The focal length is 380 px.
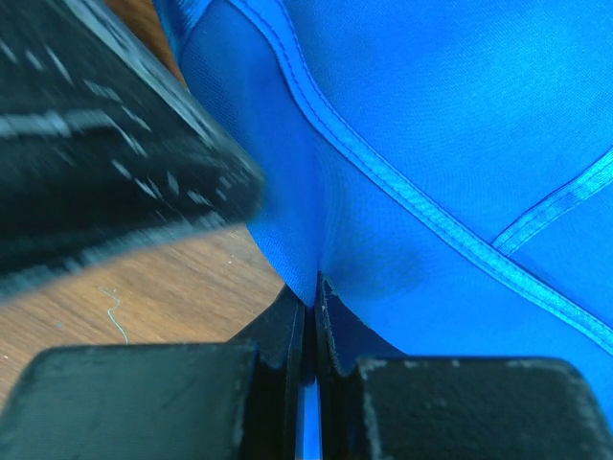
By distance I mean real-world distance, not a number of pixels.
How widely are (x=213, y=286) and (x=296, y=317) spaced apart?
0.092 m

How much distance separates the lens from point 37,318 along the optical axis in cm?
20.7

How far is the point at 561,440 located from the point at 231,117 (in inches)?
4.43

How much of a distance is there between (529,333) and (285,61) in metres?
0.141

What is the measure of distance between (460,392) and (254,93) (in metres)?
0.109

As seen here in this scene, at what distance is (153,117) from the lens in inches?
2.43

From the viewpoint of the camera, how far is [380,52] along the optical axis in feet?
0.386

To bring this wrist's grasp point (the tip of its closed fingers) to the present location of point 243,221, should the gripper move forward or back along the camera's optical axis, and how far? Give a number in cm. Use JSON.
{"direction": "back", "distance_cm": 6.5}

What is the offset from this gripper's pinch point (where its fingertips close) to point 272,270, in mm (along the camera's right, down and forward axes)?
(-17, -2, 21)

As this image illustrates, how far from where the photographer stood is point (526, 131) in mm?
125

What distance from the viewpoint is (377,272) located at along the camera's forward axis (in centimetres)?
14.8

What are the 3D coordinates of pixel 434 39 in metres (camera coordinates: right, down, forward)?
(0.037, -0.060, 0.115)

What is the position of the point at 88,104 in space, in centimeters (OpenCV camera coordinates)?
(-3.3, -1.9, 5.4)

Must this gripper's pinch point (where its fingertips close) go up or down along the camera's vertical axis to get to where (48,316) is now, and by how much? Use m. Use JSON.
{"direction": "down", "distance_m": 0.026}

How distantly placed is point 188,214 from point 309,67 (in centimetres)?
7.4

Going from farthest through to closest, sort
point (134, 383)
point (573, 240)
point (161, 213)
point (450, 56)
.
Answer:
point (573, 240) > point (450, 56) > point (161, 213) > point (134, 383)

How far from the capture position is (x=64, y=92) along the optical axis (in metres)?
0.052

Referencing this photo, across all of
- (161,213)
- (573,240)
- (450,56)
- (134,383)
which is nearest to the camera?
(134,383)

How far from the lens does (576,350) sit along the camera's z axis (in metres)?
0.155

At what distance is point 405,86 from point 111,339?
0.194 m

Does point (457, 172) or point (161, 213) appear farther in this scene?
point (457, 172)

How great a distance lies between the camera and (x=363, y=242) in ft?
0.469

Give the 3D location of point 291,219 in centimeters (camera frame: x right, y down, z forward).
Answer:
(-0.7, -0.5, 11.8)

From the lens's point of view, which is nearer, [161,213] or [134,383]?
[134,383]

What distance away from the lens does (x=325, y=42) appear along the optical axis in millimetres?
118

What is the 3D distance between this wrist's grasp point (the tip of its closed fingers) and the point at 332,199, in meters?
0.035

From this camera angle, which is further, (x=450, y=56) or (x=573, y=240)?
(x=573, y=240)
